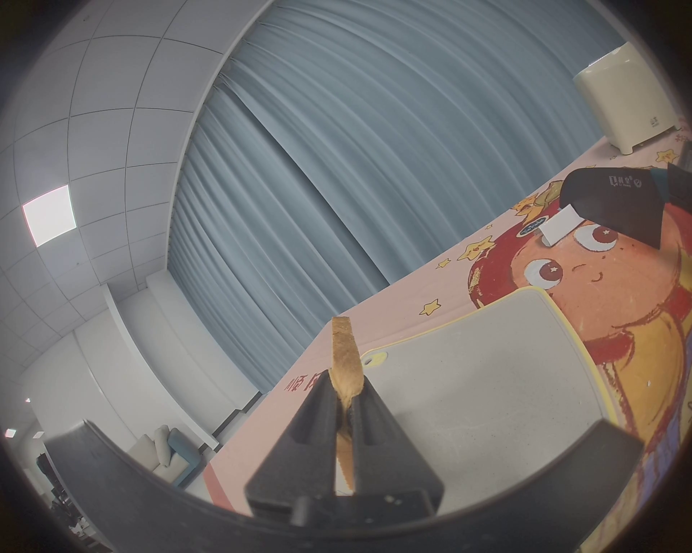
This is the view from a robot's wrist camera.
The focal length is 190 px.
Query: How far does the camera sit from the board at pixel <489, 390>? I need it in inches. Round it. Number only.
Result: 4
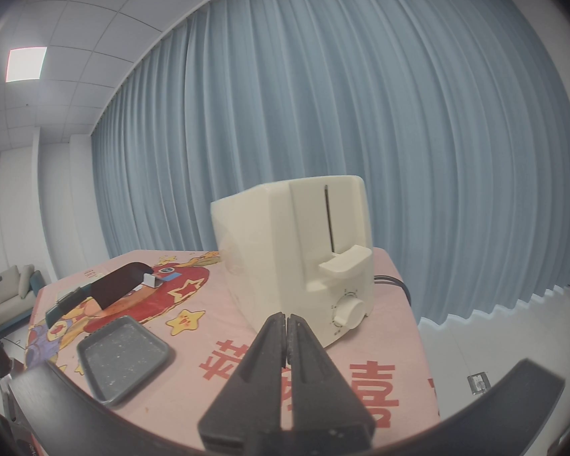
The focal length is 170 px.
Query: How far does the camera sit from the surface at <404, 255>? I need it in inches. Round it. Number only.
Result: 32
